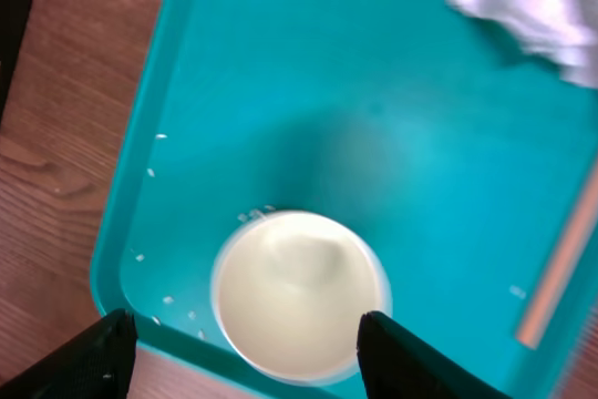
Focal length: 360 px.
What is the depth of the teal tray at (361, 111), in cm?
22.7
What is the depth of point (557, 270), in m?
0.21
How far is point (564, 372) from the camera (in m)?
0.21
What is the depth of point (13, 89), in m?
0.27
